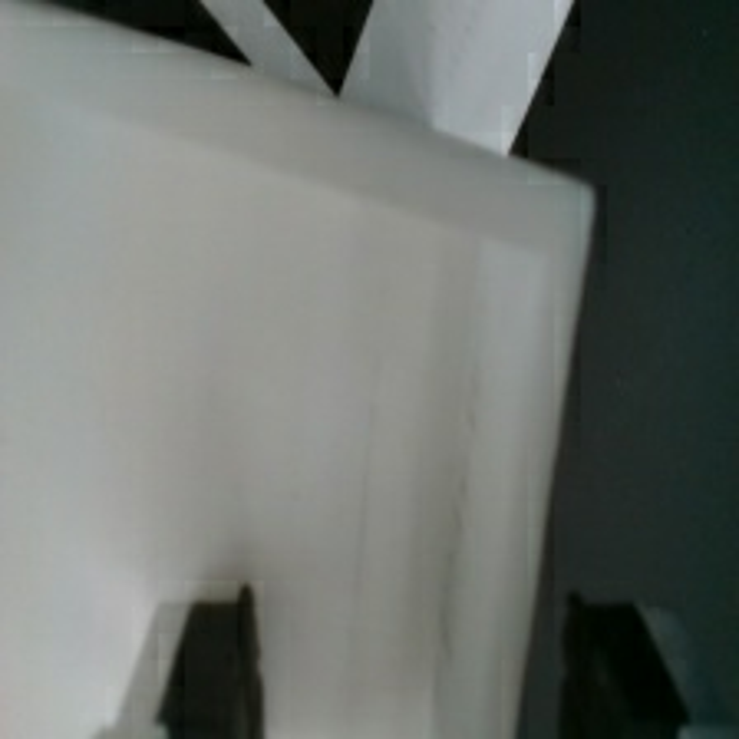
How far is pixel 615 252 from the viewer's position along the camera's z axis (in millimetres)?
176

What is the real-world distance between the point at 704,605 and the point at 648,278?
0.076 meters

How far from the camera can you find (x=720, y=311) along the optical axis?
0.180 m

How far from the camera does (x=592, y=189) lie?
0.172 m

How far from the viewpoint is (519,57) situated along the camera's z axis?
16.4cm

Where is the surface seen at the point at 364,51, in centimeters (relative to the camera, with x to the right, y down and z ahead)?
(-0.3, -5.4, 16.1)

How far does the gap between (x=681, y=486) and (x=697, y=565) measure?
0.065 feet

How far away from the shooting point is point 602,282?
0.582 ft

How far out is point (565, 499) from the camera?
7.42 inches

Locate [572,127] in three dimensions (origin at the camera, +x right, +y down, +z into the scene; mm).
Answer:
(64, -43, 170)

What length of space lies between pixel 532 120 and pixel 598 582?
0.323ft

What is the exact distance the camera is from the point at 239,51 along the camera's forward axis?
0.161m

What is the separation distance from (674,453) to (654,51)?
0.079m

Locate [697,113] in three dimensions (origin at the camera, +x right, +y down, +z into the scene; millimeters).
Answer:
(105, -46, 171)

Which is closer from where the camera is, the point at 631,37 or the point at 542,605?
the point at 631,37

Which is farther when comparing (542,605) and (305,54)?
(542,605)

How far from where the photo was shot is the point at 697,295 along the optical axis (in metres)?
0.179

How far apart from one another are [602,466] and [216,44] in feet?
0.502

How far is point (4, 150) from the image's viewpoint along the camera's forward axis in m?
0.115

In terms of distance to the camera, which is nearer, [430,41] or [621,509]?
[430,41]

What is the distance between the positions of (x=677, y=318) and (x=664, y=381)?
0.042 ft
